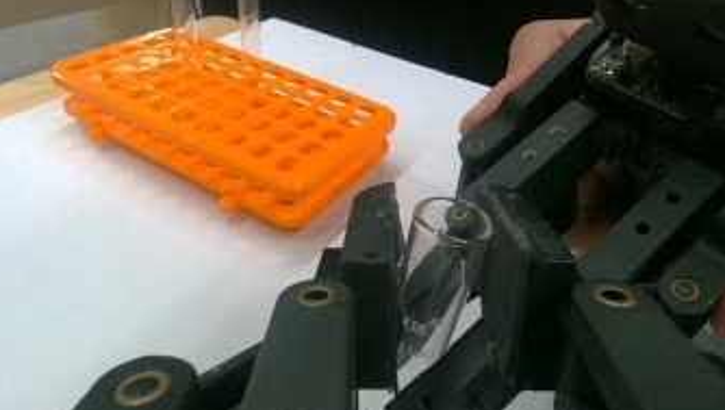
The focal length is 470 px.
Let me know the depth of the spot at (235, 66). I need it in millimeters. The spot at (235, 66) sits about 395 millimeters away.
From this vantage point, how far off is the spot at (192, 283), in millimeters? Looks like 279 millimeters.
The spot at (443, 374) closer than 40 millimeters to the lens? no
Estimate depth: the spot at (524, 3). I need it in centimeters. The camera is 97.1 centimeters from the spot at (524, 3).
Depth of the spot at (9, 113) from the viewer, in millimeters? Depth: 438 millimeters.
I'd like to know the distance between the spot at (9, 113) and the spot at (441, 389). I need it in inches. That's roughly 19.3 inches.
